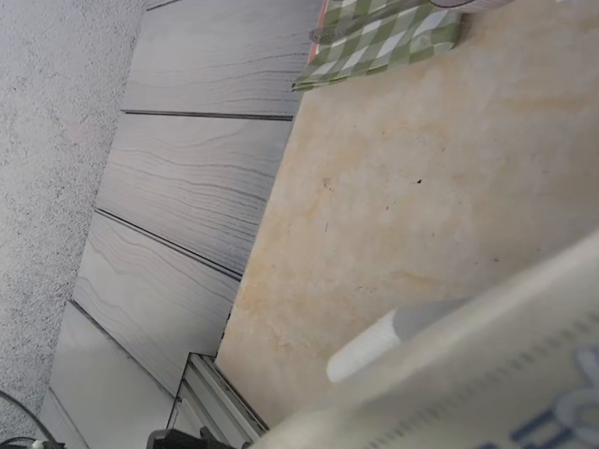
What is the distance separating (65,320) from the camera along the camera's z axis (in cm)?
54.7

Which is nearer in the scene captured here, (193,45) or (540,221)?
(540,221)

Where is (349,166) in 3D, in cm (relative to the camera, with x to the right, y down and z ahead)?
(4.4, -5.3, 49.6)

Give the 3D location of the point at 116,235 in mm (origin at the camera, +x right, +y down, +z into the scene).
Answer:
(-242, 15, 563)

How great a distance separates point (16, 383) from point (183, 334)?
237 mm

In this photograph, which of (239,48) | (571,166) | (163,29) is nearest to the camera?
(571,166)

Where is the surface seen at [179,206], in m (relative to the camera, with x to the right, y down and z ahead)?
(-0.165, -0.021, 0.600)

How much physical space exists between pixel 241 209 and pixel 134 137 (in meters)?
0.18

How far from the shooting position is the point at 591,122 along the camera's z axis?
1.122 feet

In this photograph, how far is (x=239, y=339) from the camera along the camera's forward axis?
1.879ft

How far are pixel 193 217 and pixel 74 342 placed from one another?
22.8cm

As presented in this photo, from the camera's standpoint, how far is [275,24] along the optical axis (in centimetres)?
62.8

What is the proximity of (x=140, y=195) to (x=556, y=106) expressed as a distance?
1.403 ft

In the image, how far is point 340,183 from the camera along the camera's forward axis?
0.50 metres

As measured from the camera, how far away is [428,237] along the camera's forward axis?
407 mm

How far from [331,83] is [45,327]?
1.488ft

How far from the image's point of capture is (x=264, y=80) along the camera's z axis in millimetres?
633

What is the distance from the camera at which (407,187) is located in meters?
0.43

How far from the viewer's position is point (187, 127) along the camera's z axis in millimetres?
589

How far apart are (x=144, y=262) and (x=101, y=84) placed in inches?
8.83

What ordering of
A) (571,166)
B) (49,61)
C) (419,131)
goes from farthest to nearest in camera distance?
(49,61)
(419,131)
(571,166)

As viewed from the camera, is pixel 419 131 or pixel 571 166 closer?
pixel 571 166

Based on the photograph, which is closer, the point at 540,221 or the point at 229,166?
the point at 540,221
